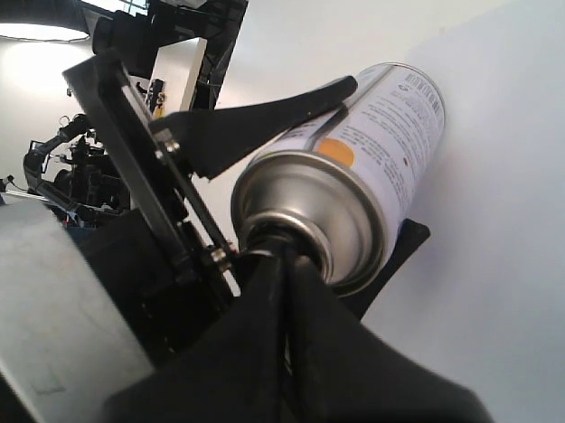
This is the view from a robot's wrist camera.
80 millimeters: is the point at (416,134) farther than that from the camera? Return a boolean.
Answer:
True
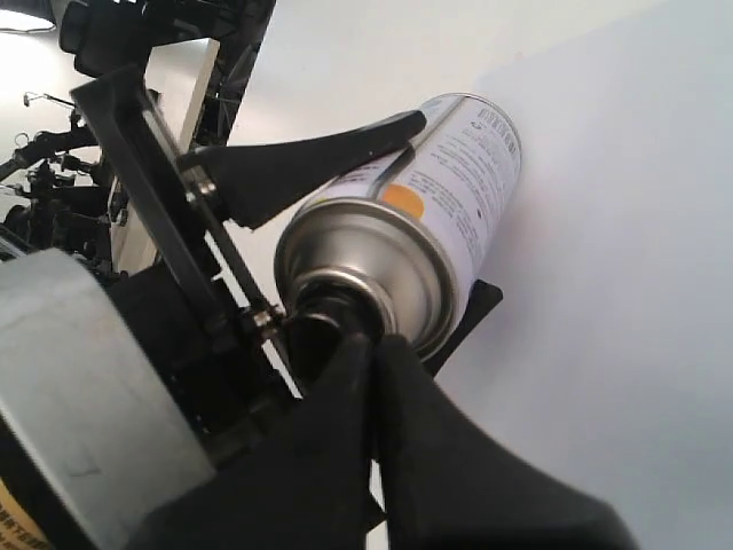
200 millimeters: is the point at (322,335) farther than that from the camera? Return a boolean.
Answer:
False
